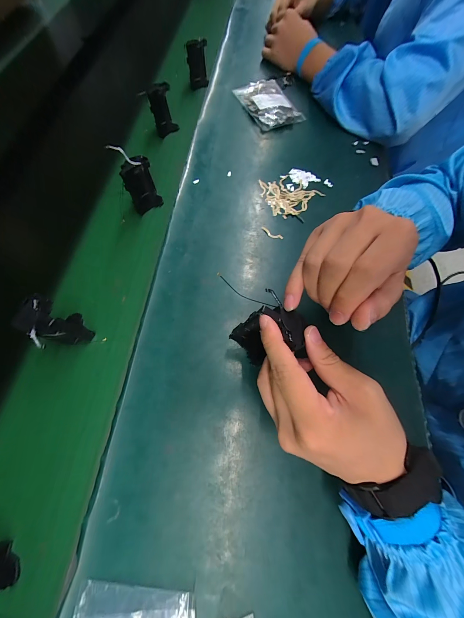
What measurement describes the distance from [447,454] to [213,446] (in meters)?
0.248

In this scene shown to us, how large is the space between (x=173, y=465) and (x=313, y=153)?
53.5 centimetres

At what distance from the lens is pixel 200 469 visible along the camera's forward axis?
245mm

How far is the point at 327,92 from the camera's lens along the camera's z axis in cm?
44.6

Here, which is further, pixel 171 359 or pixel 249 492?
pixel 171 359

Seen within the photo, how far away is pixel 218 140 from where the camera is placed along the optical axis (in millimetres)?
443

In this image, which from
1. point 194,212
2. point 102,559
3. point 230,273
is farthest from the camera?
point 194,212

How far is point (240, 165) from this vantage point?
0.426 metres

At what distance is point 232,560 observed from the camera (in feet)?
0.716

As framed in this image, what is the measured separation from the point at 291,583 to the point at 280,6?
36.05 inches

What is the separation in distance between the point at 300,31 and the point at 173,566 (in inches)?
36.57

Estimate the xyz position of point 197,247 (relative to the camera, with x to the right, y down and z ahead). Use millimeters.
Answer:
(-52, -90, 350)

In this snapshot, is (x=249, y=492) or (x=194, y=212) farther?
(x=194, y=212)

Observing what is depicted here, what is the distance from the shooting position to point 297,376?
0.167 meters

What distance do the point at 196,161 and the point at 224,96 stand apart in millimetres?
204

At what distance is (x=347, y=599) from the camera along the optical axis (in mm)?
211

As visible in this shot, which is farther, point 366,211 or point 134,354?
point 134,354

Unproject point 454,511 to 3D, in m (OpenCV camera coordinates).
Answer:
(0.166, 0.151, 0.184)

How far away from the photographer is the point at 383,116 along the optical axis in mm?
414

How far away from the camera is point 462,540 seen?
0.543ft

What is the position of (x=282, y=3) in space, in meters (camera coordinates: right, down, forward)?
(0.103, -0.635, 0.495)

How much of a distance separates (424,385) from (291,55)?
2.413 feet

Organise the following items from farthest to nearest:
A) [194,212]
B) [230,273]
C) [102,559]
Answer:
1. [194,212]
2. [230,273]
3. [102,559]
